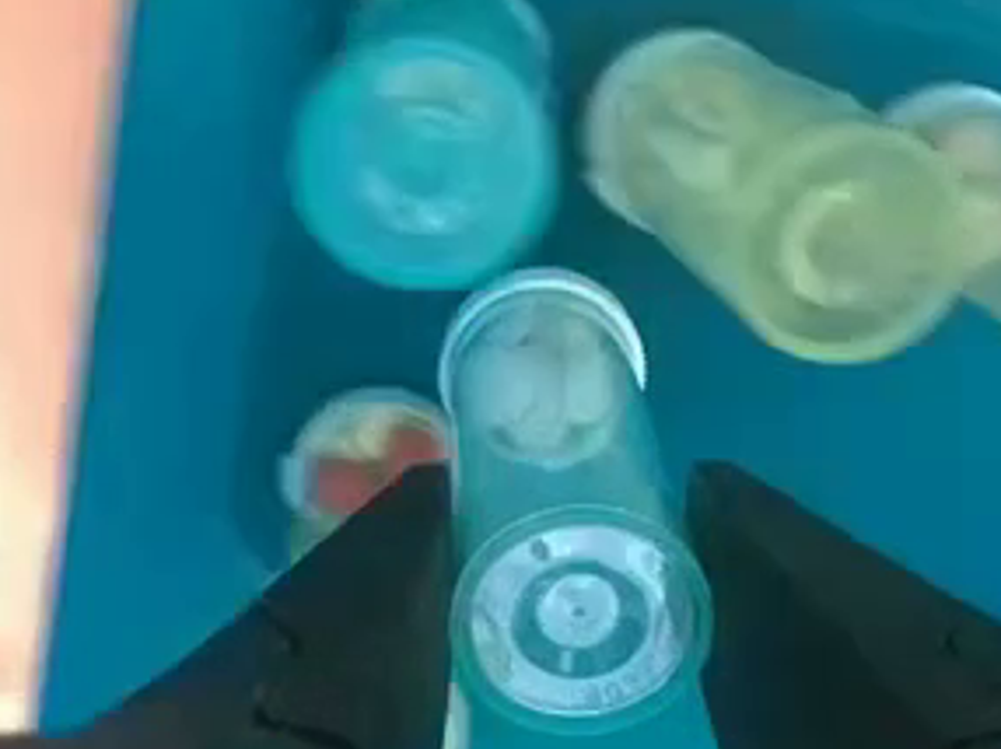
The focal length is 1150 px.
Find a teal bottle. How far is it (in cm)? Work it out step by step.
Pixel: (418, 120)
Opposite edges: (295, 127), (554, 127)
Size in the image = 554 - 295 = 259 px
Actual size ≈ 2.2 cm
Depth = focal length * actual size / size in the image = 1150 * 2.2 / 259 = 9.8 cm
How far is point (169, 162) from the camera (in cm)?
9.4
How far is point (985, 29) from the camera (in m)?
0.157
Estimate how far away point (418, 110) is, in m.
0.096
